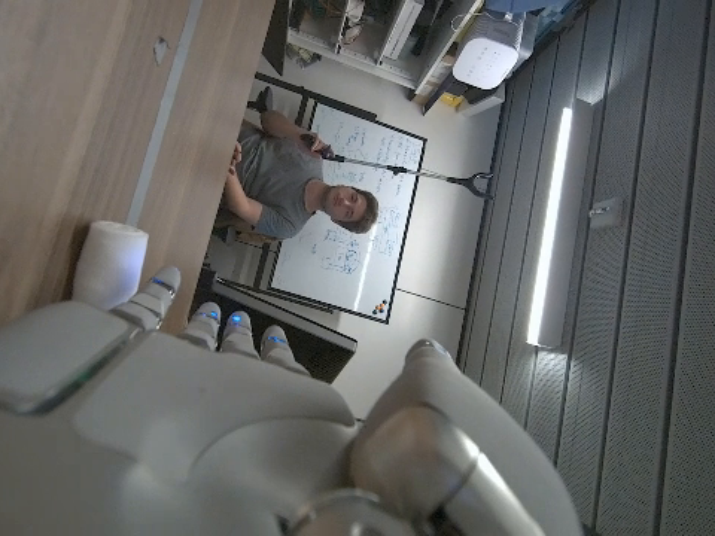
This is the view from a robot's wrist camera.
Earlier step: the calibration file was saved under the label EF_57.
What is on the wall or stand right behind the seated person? A whiteboard with writing
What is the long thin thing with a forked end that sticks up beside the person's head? It looks like a reacher grabber tool.
Of the spot at (116, 261) and point (580, 109), which lies nearer to the camera? spot at (116, 261)
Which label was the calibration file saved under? The calibration file was saved under the label EF_57.
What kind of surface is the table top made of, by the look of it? Light brown wood grain
